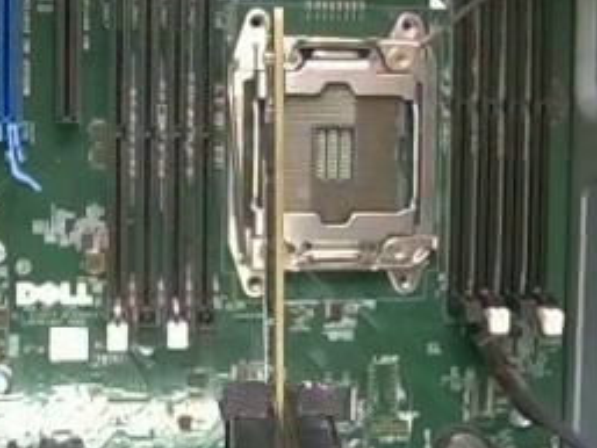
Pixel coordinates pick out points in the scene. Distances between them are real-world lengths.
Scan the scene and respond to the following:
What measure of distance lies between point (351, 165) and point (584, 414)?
0.419ft

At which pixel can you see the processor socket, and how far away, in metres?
[337, 149], 0.334 metres

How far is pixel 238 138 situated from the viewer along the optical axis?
327 millimetres

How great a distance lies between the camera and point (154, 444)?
0.337m

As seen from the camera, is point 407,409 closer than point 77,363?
No

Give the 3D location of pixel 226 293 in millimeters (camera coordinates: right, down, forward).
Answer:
(-27, 25, 335)

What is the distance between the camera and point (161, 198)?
32.4cm

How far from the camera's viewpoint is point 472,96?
1.118 ft

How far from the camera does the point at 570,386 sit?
36.2 cm

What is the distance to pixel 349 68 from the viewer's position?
1.078ft

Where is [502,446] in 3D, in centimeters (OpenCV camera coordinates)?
(7.7, 8.4, 36.4)

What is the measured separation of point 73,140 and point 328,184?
9.3 centimetres

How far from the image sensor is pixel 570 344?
14.17 inches

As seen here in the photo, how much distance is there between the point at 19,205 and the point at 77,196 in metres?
0.021

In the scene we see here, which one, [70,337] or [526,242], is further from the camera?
[526,242]

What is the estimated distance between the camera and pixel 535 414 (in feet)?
1.033

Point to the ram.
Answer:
[275, 217]

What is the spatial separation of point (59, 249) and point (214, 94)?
78 millimetres
